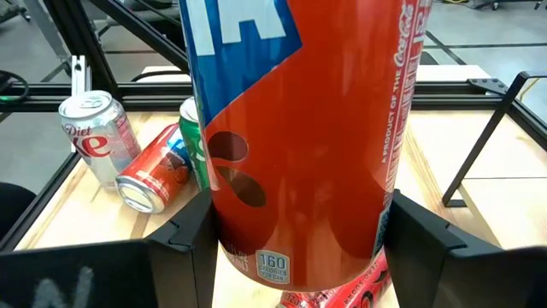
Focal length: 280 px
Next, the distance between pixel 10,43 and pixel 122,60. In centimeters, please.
About 140.6 centimeters.
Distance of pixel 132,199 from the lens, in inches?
The depth is 12.8 inches.
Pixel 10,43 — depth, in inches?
111.7 inches.
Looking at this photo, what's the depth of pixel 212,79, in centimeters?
About 6.5 centimeters.
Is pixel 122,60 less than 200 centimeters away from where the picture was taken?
No
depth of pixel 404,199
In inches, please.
About 3.6 inches from the camera.
